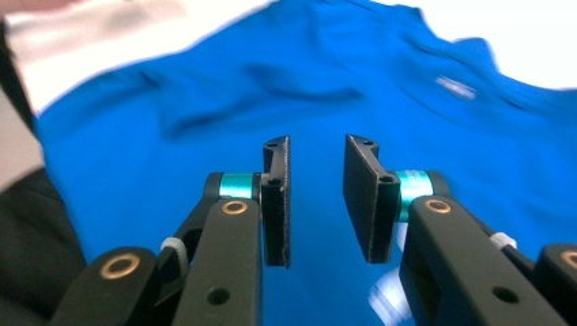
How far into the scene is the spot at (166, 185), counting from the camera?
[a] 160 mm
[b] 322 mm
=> [a] 160 mm
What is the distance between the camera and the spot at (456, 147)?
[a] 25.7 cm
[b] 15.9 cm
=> [b] 15.9 cm
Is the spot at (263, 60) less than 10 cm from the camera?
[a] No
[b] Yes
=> [a] No
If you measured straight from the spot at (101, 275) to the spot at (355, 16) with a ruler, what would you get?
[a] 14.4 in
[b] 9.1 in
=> [b] 9.1 in
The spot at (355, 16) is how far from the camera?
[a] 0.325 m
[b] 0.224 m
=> [b] 0.224 m
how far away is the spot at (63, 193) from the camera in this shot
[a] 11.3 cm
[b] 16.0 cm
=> [b] 16.0 cm
